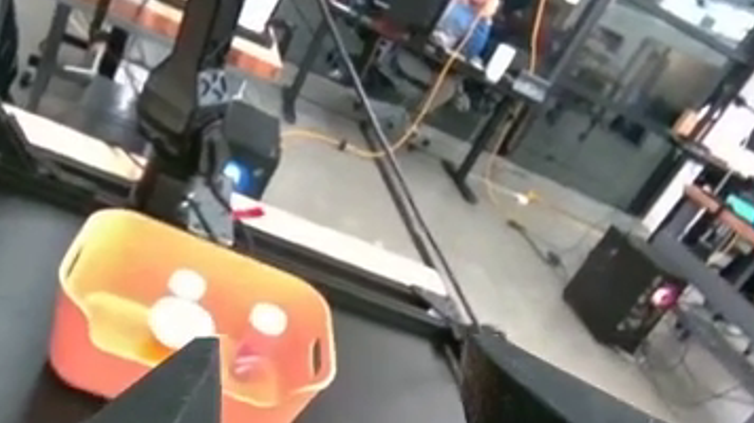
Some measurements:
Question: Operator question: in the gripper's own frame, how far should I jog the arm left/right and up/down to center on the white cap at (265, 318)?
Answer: left by 3.3 cm and down by 18.0 cm

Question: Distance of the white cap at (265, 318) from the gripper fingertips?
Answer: 42.8 cm

